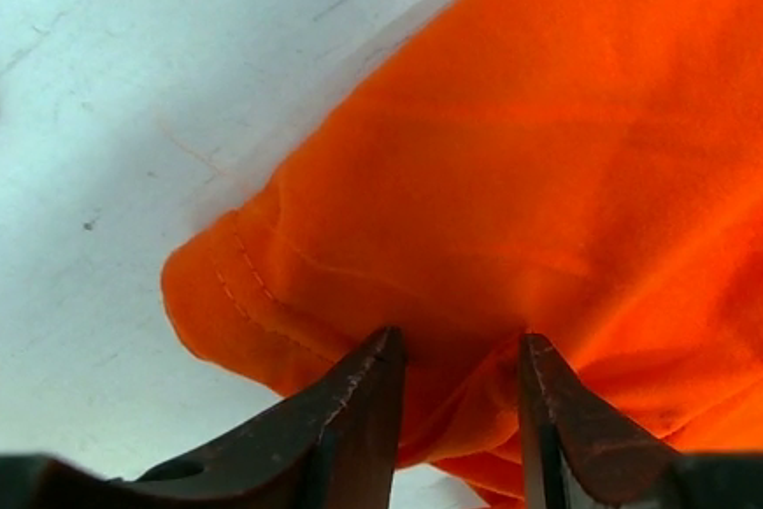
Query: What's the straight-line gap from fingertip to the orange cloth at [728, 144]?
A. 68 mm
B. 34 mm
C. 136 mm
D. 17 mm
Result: A
